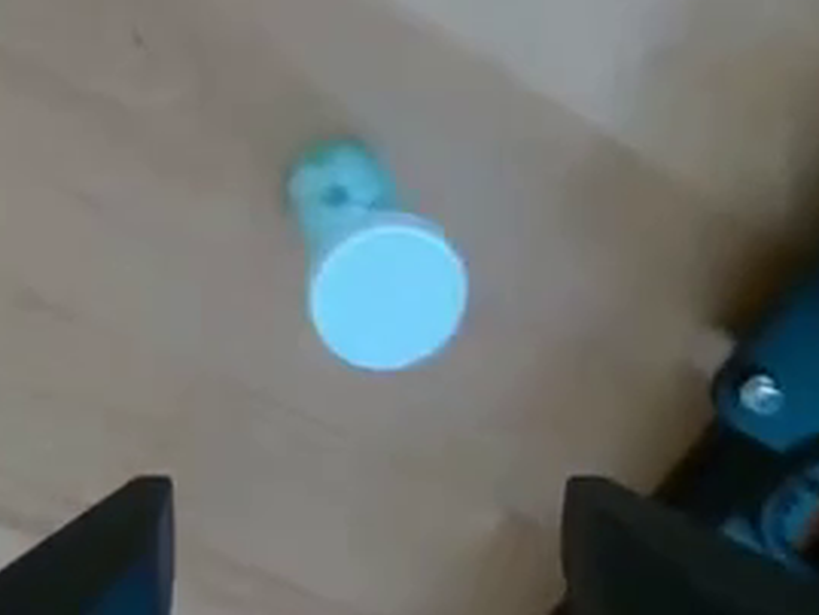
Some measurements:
Q: For a two-finger grasp, how wide is the white cap at <391, 272>?
A: 2.5 cm
Q: depth from camera for the white cap at <391, 272>
A: 15.8 cm
